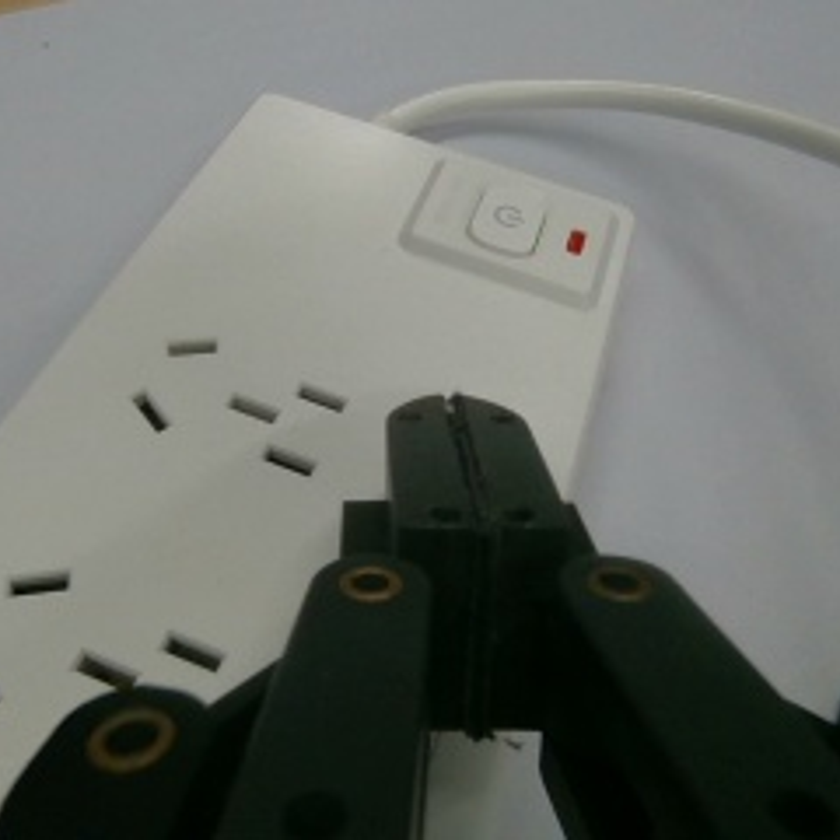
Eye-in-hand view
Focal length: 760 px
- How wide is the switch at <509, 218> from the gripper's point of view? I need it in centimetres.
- About 1.3 centimetres across.
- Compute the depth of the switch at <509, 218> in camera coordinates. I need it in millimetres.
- Depth: 145 millimetres.
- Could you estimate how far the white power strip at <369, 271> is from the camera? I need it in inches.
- Depth: 5.4 inches.
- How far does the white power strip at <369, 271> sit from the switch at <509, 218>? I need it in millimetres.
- roughly 30 millimetres
